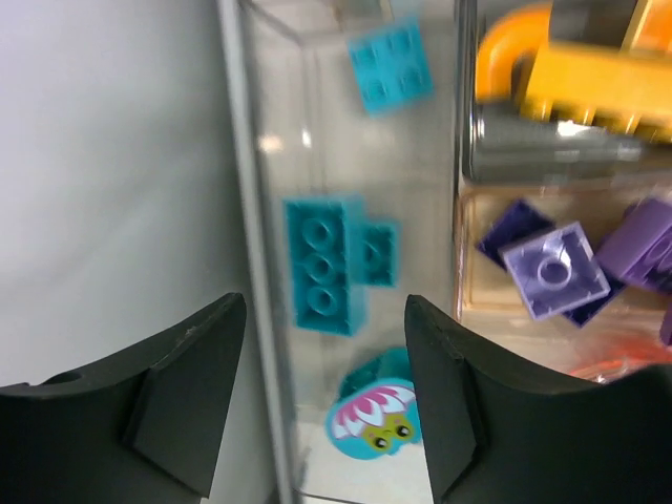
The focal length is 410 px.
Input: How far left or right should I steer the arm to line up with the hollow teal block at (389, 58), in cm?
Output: 2.8 cm right
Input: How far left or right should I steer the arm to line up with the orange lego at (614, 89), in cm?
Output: 10.6 cm right
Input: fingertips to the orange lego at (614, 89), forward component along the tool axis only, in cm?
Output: 5.8 cm
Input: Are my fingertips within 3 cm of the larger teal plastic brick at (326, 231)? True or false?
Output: false
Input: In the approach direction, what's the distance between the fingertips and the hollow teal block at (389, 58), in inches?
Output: 3.9 in
